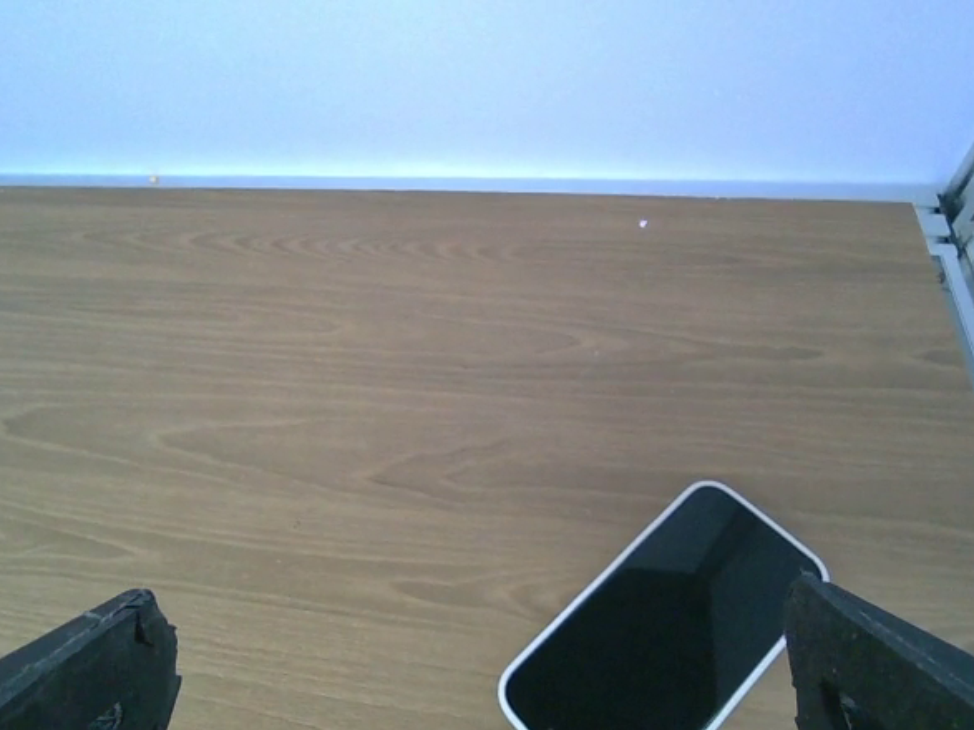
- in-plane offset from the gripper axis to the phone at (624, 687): 6 centimetres right, then 16 centimetres down
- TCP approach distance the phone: 12 centimetres
